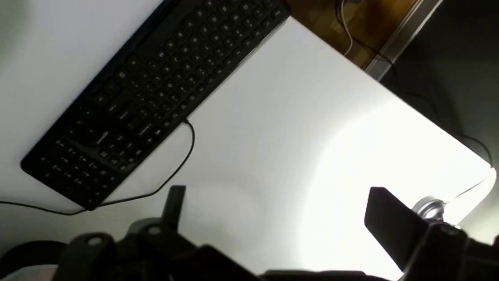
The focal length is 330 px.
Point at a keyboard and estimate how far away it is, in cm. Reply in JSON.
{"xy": [189, 46], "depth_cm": 46.7}
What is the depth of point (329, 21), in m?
1.261
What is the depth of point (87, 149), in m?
0.512
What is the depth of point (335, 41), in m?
1.310
